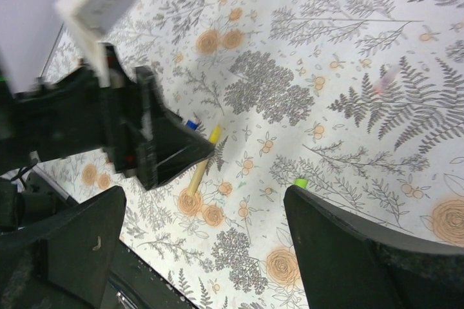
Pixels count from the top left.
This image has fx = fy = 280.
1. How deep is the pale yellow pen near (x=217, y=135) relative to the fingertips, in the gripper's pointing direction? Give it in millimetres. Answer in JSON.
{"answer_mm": 186}
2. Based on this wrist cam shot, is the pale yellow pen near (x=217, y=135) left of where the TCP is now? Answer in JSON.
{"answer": false}
